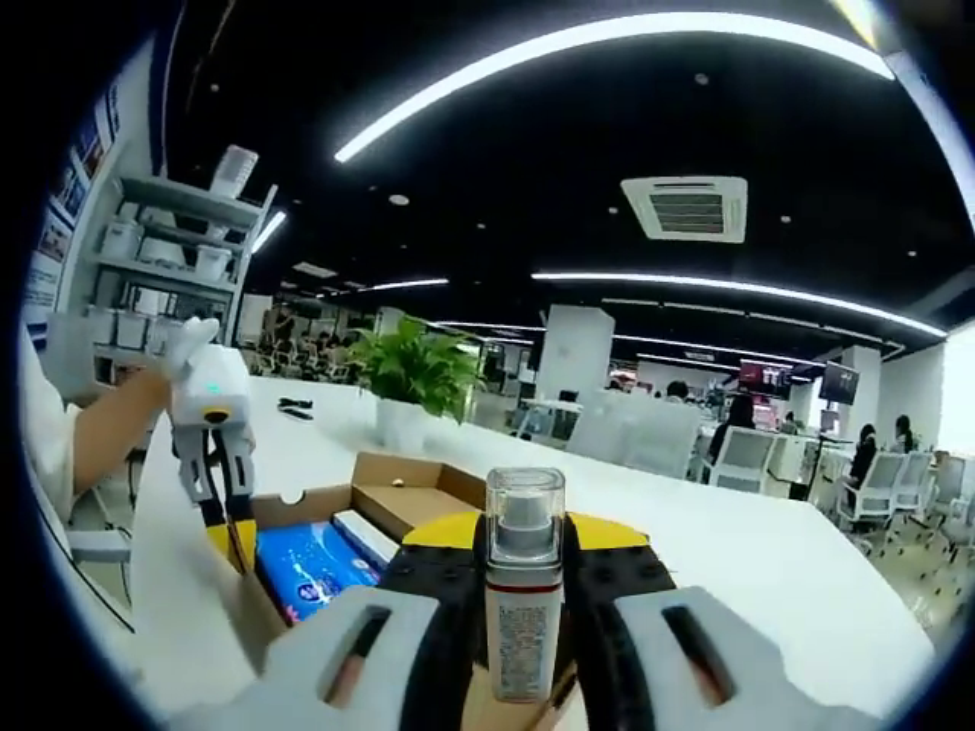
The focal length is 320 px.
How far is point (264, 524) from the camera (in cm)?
21.0
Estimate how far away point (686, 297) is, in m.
3.913
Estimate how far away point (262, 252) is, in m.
3.741
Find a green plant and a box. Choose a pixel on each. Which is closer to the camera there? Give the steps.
Green plant: at (415, 366), depth ≈ 76.2 cm
Box: at (401, 494), depth ≈ 34.7 cm
Compare the depths: 34.7 < 76.2
Closer to the camera: box
